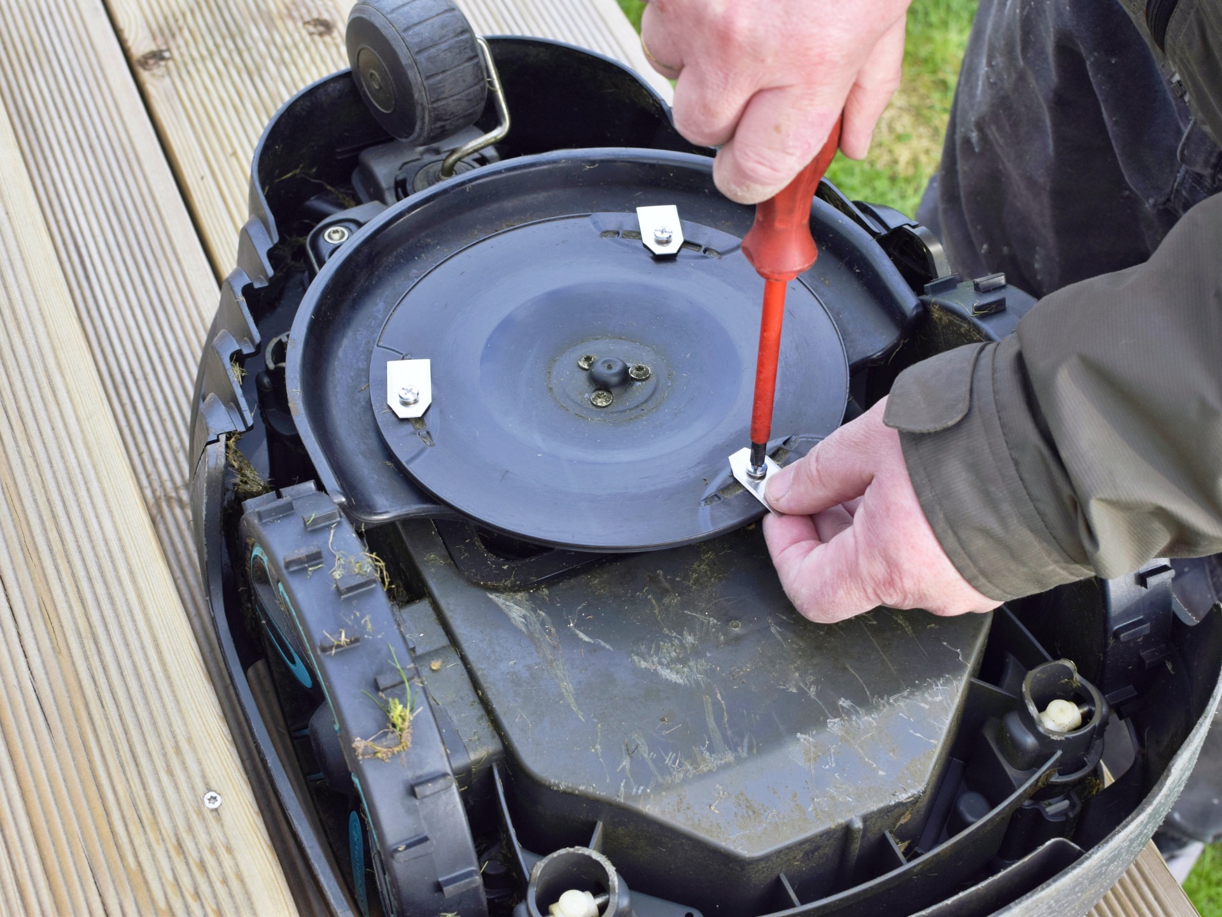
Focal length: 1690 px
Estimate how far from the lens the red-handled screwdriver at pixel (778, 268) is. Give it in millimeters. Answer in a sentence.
In this image, the depth of the red-handled screwdriver at pixel (778, 268) is roughly 669 millimeters.
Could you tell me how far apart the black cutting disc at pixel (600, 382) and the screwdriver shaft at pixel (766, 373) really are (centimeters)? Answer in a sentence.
The distance of the black cutting disc at pixel (600, 382) from the screwdriver shaft at pixel (766, 373) is about 8.9 centimeters.
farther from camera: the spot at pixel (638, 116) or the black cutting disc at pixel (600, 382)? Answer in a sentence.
For the spot at pixel (638, 116) versus the black cutting disc at pixel (600, 382), the deeper object is the spot at pixel (638, 116).
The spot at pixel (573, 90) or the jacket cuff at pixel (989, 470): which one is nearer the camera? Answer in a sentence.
Of the spot at pixel (573, 90) and the jacket cuff at pixel (989, 470), nearest the camera position is the jacket cuff at pixel (989, 470).
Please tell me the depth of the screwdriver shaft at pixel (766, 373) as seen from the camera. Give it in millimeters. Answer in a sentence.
In camera coordinates, the screwdriver shaft at pixel (766, 373) has a depth of 700 millimeters.
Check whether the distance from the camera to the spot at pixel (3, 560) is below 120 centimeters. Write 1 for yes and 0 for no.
1
